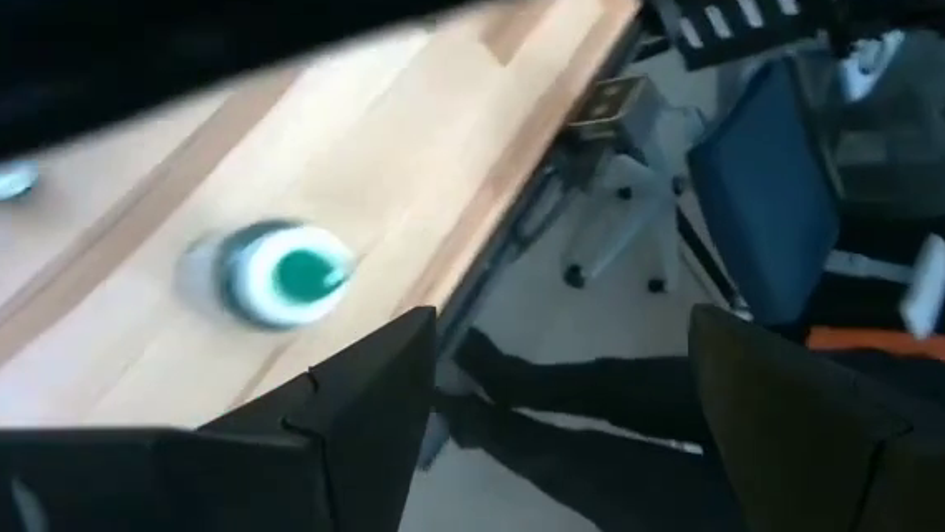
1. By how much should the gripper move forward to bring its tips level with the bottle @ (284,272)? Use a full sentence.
The remaining forward travel before the fingers are even with the bottle @ (284,272) is 0.111 metres.
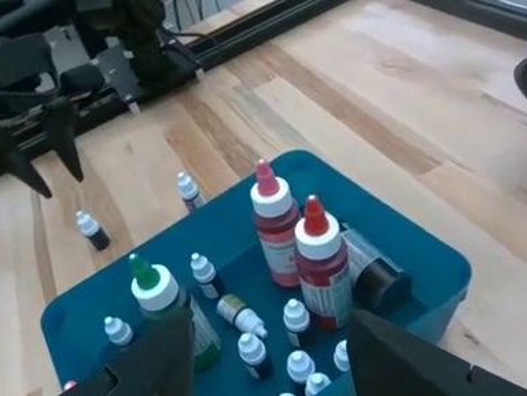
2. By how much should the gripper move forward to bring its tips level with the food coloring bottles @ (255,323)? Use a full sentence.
The remaining forward travel before the fingers are even with the food coloring bottles @ (255,323) is 0.197 metres.
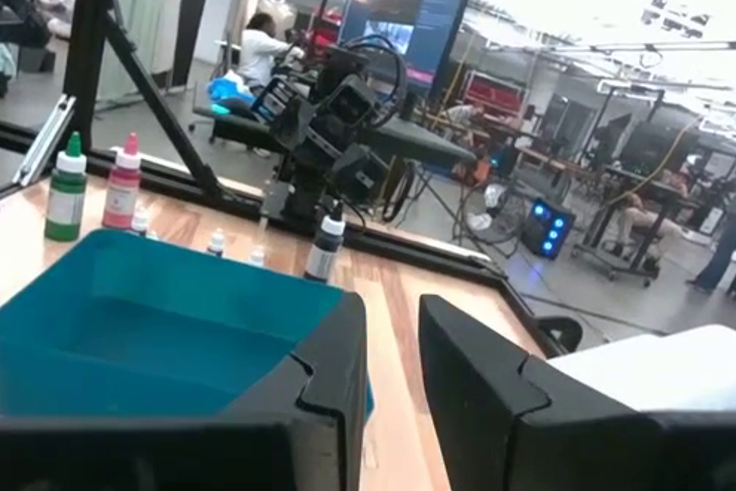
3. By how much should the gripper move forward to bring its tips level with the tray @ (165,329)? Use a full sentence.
The remaining forward travel before the fingers are even with the tray @ (165,329) is 0.287 metres.
